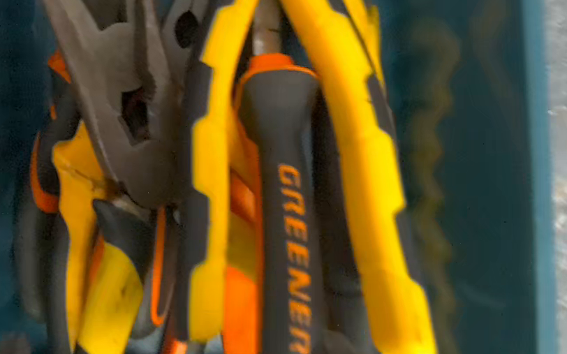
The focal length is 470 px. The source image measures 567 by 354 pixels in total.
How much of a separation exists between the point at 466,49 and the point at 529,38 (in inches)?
0.83

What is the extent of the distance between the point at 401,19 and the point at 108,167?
121 mm

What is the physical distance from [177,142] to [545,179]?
0.320ft

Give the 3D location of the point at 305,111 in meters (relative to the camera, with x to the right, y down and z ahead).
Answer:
(0.005, -0.019, 0.145)

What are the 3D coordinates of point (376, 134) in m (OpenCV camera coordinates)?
(0.023, -0.012, 0.139)

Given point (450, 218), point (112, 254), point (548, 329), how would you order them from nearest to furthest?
point (112, 254) → point (548, 329) → point (450, 218)

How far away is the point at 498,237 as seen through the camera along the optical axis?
159mm

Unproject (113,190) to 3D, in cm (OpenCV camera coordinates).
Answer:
(-4.9, 0.4, 13.2)

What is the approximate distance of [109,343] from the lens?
129 millimetres

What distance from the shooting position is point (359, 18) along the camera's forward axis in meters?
0.162

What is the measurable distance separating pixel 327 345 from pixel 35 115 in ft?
0.425

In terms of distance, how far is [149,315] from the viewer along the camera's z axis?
0.482 feet

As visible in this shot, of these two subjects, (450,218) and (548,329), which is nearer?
(548,329)

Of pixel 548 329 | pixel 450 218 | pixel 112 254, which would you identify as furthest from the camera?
pixel 450 218

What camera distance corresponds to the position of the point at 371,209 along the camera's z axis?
136 mm

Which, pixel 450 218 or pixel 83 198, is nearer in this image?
pixel 83 198

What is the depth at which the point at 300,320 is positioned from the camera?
13.3cm

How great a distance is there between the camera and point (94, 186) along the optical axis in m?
0.131

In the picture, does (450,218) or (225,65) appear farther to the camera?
(450,218)

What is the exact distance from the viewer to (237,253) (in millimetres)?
144

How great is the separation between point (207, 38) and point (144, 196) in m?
0.047

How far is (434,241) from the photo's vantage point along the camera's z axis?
0.183 metres
